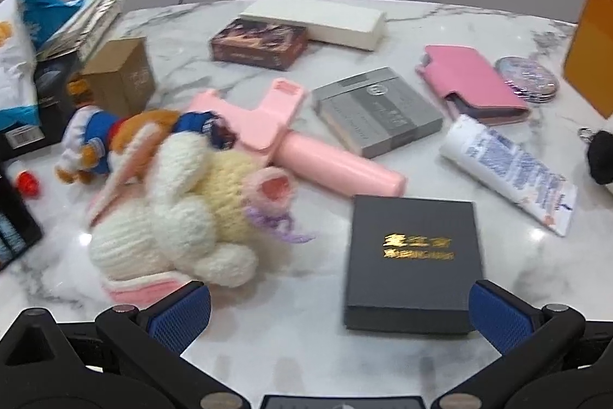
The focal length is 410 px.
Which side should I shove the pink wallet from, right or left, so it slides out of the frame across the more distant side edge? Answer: Right
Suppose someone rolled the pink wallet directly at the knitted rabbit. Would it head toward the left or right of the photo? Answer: Left
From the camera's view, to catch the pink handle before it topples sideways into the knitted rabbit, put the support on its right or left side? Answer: Left
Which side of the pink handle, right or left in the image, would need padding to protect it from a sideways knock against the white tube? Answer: Right
